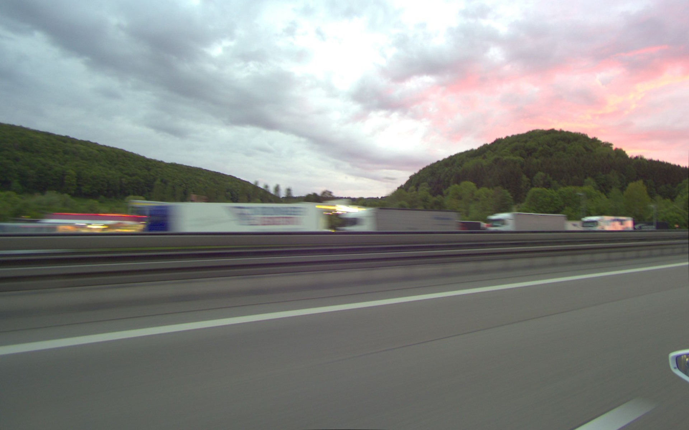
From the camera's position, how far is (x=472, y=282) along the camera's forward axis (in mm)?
9099

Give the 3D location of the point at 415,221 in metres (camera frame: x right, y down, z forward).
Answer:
(8.20, 0.46, 42.49)

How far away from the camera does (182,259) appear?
330 inches

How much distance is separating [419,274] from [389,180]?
2917 cm

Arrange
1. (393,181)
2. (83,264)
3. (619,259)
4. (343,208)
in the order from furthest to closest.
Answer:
1. (343,208)
2. (393,181)
3. (619,259)
4. (83,264)

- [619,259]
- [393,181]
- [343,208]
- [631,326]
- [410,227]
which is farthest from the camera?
[343,208]

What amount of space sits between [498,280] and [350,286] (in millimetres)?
4200

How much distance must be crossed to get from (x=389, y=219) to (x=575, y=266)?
91.8 ft

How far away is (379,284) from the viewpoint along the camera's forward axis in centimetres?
844

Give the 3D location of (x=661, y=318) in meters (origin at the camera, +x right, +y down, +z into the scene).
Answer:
(5.24, 1.61, 5.88)

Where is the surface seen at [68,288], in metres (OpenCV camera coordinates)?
(-4.09, 1.00, 5.18)

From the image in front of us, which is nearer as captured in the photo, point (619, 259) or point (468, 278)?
point (468, 278)

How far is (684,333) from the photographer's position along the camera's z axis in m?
5.01

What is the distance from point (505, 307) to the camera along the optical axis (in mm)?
6397

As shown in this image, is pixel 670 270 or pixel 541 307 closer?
pixel 541 307

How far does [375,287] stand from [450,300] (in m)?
1.84

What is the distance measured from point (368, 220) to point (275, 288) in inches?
1237

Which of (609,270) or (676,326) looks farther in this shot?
(609,270)

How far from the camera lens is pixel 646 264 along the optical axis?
44.6 feet

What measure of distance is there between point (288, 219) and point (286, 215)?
39cm

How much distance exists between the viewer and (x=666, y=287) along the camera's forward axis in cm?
867

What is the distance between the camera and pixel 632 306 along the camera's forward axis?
21.7 feet

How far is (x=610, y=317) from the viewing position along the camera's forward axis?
5.80m
